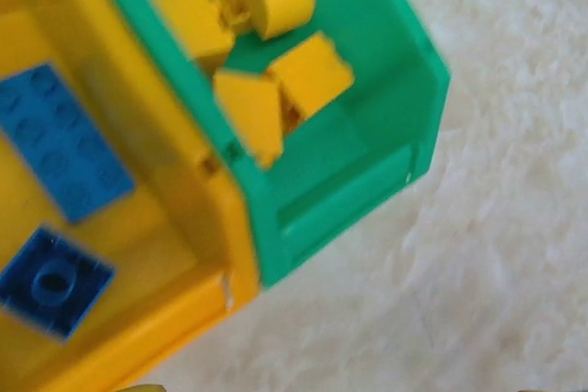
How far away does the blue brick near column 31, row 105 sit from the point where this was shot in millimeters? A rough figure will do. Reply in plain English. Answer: The depth is 193 millimetres.
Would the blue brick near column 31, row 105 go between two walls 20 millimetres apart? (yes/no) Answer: No.
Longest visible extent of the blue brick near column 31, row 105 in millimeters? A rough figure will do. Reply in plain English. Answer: It's 63 millimetres long.
